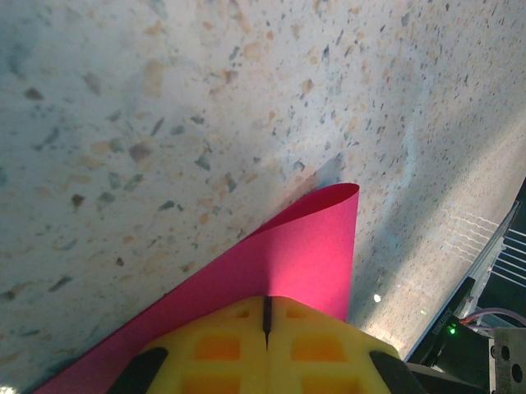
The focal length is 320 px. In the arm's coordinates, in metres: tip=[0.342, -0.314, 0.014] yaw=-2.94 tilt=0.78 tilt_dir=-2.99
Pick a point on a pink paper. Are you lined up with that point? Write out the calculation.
Pink paper: pixel (297, 258)
Spot straight below the gripper: (260, 308)
Error right in the image ~ 0.012 m
Error up in the image ~ 0.015 m
Image right, in the arm's axes = (cos(yaw), sin(yaw)) = (cos(-2.94), sin(-2.94)) = (-0.980, -0.200)
Image up, in the arm's axes = (-sin(yaw), cos(yaw)) = (0.200, -0.980)
Move = error right * image right + error up * image up = 0.012 * (-0.980, -0.200) + 0.015 * (0.200, -0.980) = (-0.009, -0.017) m
Goal = tip + move = (0.342, -0.314) + (-0.009, -0.017) = (0.333, -0.331) m
Length of the move = sqrt((-0.009)**2 + (-0.017)**2) = 0.019 m
Lined up (within 0.02 m)? 0.019 < 0.02, so yes
